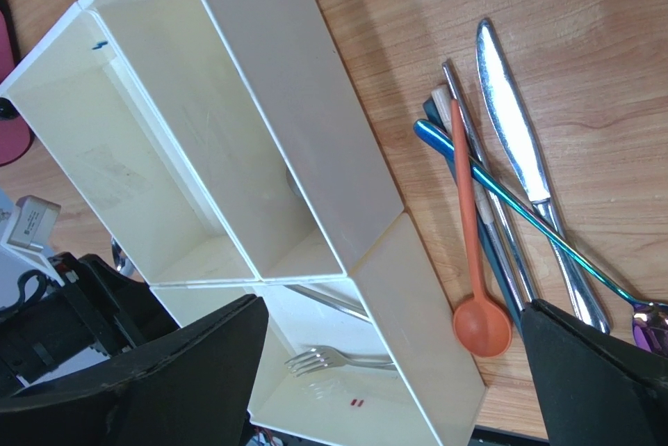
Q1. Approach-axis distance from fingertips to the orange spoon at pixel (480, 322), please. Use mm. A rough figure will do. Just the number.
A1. 71

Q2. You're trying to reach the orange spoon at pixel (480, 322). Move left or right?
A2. right

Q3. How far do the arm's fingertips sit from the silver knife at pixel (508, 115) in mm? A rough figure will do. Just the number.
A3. 121

